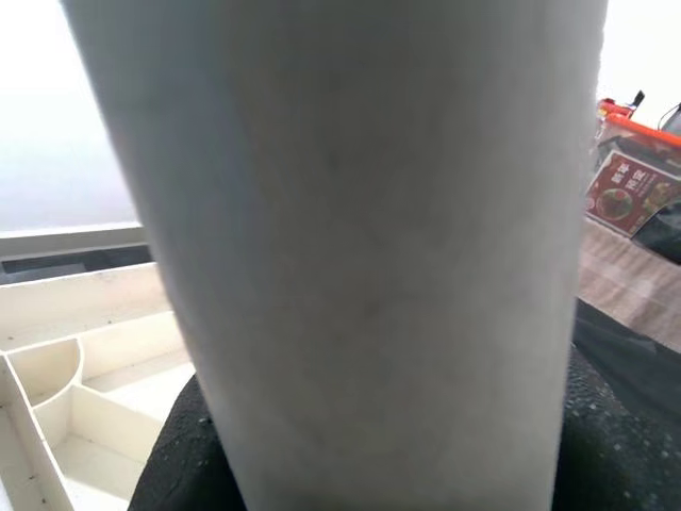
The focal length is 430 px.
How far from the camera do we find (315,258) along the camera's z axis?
0.05 metres

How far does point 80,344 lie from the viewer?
0.22 metres

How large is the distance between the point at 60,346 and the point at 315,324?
216 millimetres

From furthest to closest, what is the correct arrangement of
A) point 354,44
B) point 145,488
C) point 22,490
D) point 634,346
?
point 634,346, point 22,490, point 145,488, point 354,44

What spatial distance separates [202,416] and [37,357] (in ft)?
0.60

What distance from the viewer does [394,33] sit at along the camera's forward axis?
3.7 centimetres

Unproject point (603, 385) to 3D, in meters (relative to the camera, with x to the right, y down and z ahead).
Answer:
(0.041, 0.021, 0.068)

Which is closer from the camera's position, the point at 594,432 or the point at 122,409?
the point at 594,432

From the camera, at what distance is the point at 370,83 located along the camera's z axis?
0.04 meters

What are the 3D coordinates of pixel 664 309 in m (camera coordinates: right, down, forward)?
(0.822, 0.150, 1.111)

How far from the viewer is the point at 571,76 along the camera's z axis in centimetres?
4.2

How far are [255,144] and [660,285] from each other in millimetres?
1346

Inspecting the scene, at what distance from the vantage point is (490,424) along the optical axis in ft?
0.18

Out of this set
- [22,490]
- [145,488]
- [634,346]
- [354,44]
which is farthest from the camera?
[634,346]

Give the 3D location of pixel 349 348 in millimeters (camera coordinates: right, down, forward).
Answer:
(1, 11, 50)

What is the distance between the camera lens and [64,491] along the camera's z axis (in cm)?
15.9

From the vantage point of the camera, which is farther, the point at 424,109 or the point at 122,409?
the point at 122,409

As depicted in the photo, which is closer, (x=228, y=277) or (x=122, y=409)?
(x=228, y=277)

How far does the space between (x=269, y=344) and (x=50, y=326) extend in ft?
0.77

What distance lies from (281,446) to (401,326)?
0.03 metres

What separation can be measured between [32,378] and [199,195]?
20.6 cm

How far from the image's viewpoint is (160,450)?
0.06 metres

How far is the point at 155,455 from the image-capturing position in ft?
0.21
